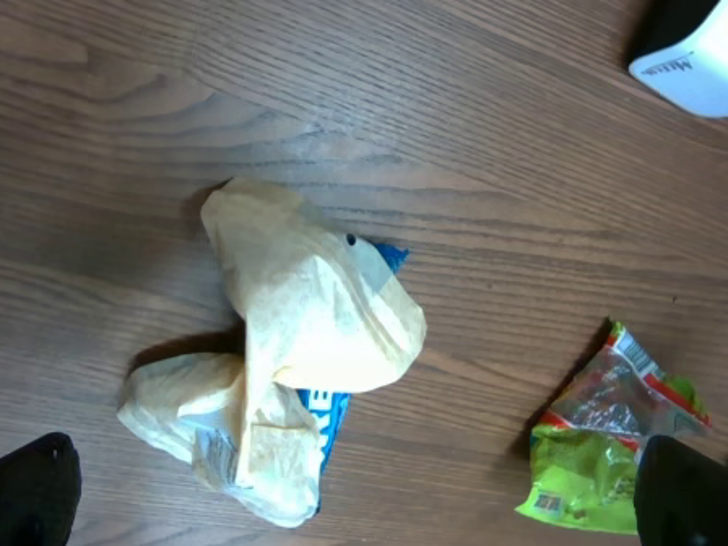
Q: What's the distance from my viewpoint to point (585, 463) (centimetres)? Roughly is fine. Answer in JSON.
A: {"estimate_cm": 40}
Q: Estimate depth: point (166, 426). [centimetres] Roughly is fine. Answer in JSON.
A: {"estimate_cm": 30}
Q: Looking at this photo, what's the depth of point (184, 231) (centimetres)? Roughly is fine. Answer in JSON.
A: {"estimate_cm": 31}
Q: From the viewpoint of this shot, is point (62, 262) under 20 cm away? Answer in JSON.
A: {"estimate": false}
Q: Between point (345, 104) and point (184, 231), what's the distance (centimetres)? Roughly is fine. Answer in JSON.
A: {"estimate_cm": 12}
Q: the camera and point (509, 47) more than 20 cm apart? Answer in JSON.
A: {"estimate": true}
